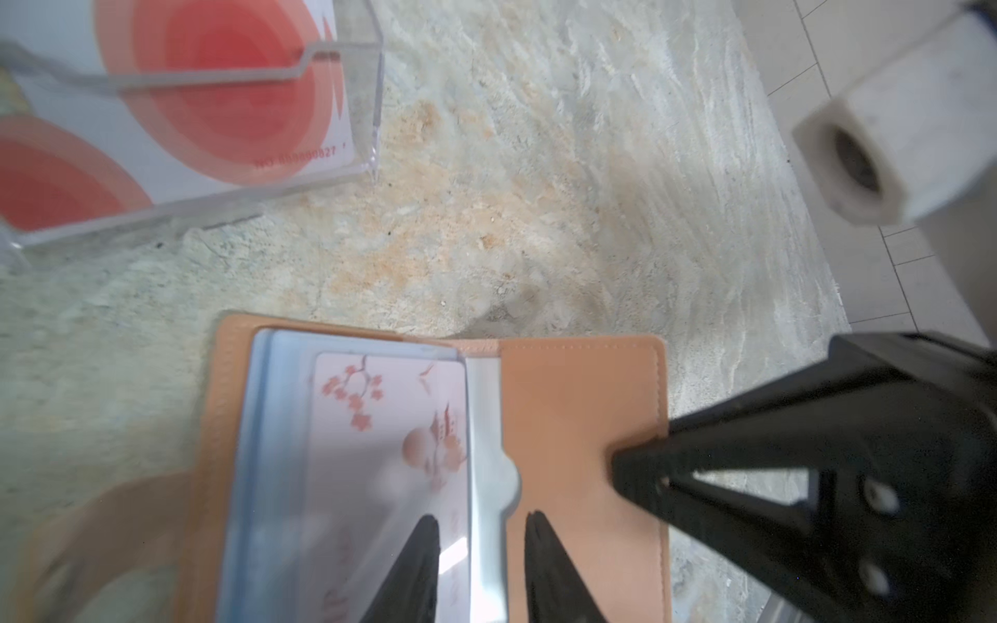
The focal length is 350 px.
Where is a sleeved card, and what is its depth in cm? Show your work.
Location: (388, 425)
Edges: (305, 487), (468, 487)
Span in pixels = 468 - 305 = 163 px
Real span ≈ 5.0 cm
Distance = focal length * real span / span in pixels = 350 * 5.0 / 163 = 10.7 cm
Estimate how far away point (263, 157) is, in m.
0.108
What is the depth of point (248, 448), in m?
0.094
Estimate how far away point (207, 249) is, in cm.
10.4
